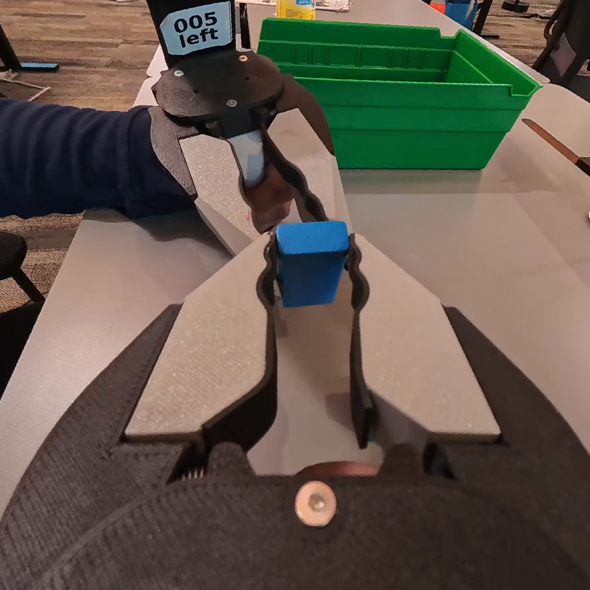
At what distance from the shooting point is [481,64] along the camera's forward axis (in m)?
0.40

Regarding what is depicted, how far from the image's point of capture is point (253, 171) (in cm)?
21.5

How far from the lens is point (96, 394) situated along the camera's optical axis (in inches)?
2.90

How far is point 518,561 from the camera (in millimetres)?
46

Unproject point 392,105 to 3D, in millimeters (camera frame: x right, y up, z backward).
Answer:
(99, 192, -322)

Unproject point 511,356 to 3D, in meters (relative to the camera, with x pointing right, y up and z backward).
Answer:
(0.160, -0.044, -0.245)

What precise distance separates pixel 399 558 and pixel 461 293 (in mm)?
269

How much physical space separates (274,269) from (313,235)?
2.7 cm

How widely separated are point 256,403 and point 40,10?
497.0 centimetres

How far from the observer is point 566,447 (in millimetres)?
61

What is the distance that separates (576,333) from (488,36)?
488.4 cm

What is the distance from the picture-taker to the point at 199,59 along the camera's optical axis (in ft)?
0.66

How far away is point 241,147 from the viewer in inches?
8.15

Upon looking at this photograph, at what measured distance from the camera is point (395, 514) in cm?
5.1

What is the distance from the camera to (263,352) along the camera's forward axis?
8.1 cm

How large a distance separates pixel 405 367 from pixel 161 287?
240 mm

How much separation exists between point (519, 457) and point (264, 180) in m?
0.20

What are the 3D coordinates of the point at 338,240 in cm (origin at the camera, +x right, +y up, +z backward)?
(1.8, 2.3, -13.8)
